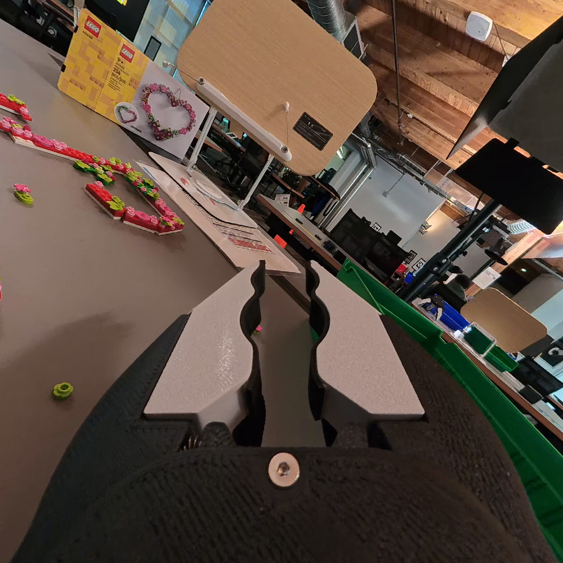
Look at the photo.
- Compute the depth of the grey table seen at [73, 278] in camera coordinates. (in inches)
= 7.6
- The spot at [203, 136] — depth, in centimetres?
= 56.3
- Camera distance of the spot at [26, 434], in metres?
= 0.114
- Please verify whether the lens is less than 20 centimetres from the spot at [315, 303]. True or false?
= true
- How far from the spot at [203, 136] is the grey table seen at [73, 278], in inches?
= 18.8
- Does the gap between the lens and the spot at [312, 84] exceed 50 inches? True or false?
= false
